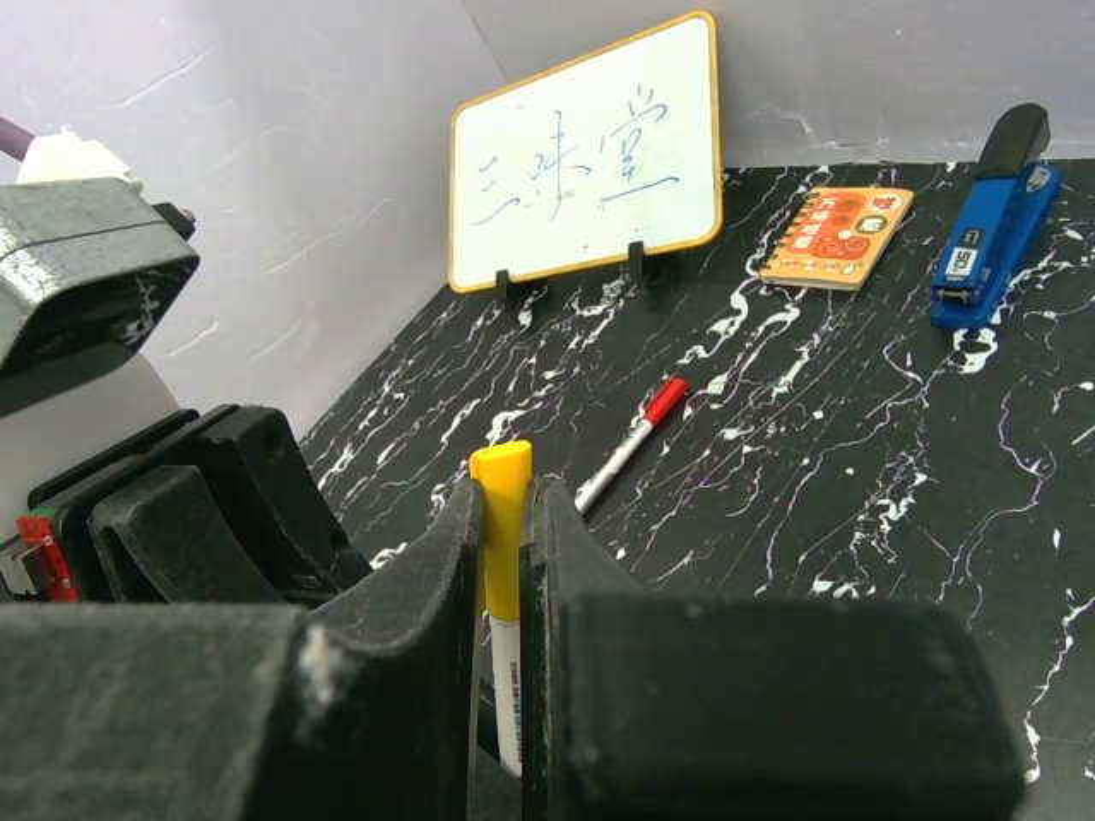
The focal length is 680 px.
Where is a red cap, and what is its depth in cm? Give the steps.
Position in the image: (674, 389)
Edges: (647, 420), (683, 380)
Apparent span = √((683 − 647)² + (420 − 380)²) = 54 px
True span ≈ 4.0 cm
Distance from the camera = focal length × true span / apparent span = 680 × 4.0 / 54 = 50.4 cm
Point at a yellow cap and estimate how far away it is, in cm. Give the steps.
Position in the image: (503, 466)
Edges: (500, 445), (500, 620)
Apparent span = 620 − 445 = 175 px
True span ≈ 4.0 cm
Distance from the camera = focal length × true span / apparent span = 680 × 4.0 / 175 = 15.5 cm
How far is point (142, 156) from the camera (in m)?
0.606
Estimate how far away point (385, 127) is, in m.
0.739
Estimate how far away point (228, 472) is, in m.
0.164
